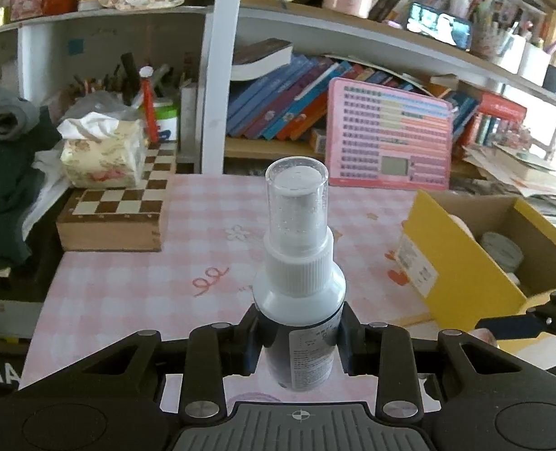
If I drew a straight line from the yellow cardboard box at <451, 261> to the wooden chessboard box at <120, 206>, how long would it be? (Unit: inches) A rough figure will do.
16 inches
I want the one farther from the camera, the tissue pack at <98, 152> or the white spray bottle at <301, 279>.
The tissue pack
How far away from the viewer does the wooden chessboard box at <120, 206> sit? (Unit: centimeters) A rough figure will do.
41 centimeters
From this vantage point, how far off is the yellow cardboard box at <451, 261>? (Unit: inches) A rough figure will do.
14 inches
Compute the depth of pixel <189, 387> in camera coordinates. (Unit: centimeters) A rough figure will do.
7 centimeters
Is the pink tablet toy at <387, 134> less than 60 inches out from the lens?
Yes
